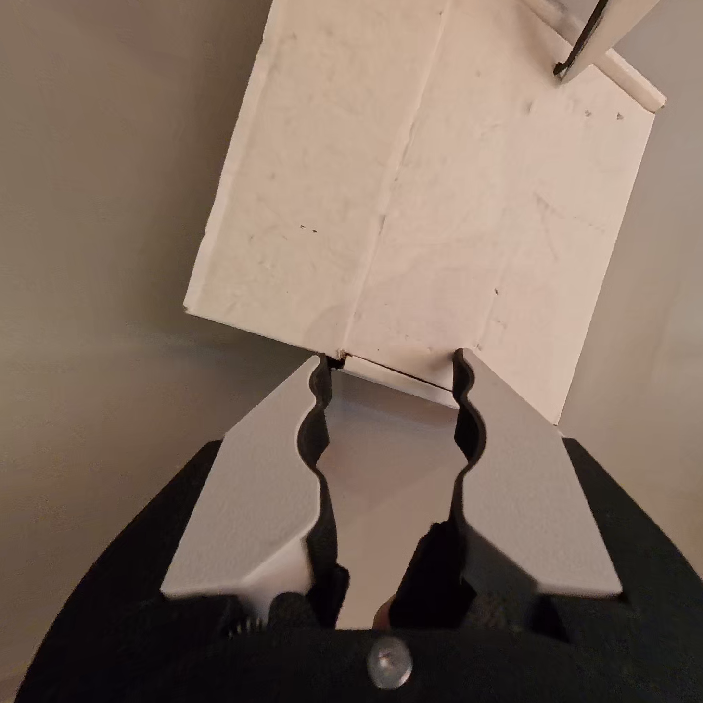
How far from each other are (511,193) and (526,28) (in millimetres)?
59

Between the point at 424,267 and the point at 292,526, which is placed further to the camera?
the point at 424,267

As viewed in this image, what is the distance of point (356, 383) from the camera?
19.1cm

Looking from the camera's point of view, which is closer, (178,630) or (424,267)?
(178,630)

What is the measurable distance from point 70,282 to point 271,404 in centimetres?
10.9

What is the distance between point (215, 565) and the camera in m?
0.064

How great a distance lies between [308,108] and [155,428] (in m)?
0.133

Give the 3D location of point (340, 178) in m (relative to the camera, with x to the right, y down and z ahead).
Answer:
(-0.002, -0.056, 0.137)

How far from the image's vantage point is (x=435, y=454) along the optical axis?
0.203m

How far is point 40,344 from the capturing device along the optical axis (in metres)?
0.160

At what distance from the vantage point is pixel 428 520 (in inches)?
7.95

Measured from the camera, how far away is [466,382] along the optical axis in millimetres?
116

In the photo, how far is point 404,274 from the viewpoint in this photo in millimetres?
143

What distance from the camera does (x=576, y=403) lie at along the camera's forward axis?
0.228 m

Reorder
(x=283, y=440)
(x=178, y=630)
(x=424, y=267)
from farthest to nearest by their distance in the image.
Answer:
(x=424, y=267), (x=283, y=440), (x=178, y=630)

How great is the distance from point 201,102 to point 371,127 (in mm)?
78

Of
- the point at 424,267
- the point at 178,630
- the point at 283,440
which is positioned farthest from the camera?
the point at 424,267

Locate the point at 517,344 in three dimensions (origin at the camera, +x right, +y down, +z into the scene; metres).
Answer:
(0.070, -0.002, 0.155)

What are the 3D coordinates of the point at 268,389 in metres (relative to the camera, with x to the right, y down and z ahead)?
(-0.036, 0.019, 0.181)

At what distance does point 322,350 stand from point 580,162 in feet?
0.436

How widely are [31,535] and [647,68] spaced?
0.395m

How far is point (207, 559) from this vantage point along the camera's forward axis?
2.55 inches
